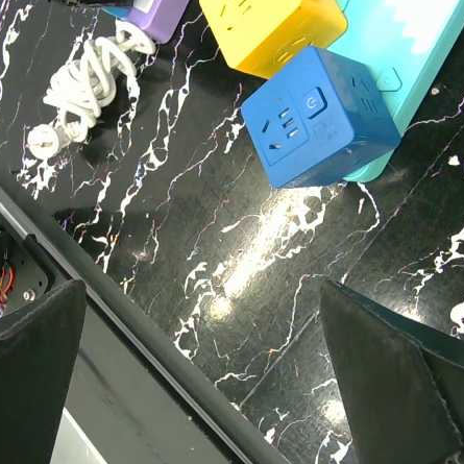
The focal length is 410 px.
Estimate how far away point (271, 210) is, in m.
0.332
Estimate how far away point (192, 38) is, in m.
0.368
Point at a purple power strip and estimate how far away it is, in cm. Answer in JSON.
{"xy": [162, 1], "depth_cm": 34.7}
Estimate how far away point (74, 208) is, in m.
0.451
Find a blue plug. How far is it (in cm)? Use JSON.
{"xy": [319, 121], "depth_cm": 21.2}
